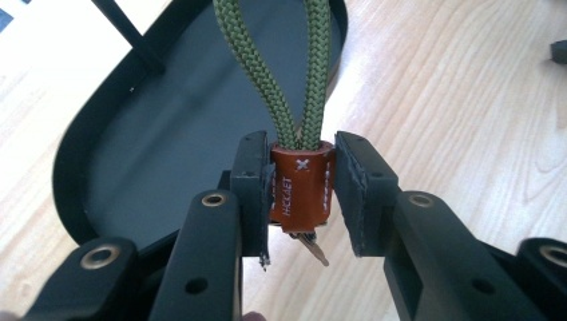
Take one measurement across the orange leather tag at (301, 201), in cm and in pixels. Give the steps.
Real size ≈ 2.8 cm
Opposite edges: (301, 232), (303, 150)
Size in the image = √((303 − 301)² + (232 − 150)²) = 82 px
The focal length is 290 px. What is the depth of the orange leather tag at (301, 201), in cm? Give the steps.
Depth = focal length × real size / size in the image = 290 × 2.8 / 82 = 9.9 cm
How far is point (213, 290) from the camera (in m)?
0.05
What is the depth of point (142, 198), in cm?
24.7
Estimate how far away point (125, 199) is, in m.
0.25
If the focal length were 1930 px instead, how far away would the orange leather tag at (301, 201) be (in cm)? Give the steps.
Depth = focal length × real size / size in the image = 1930 × 2.8 / 82 = 65.9 cm
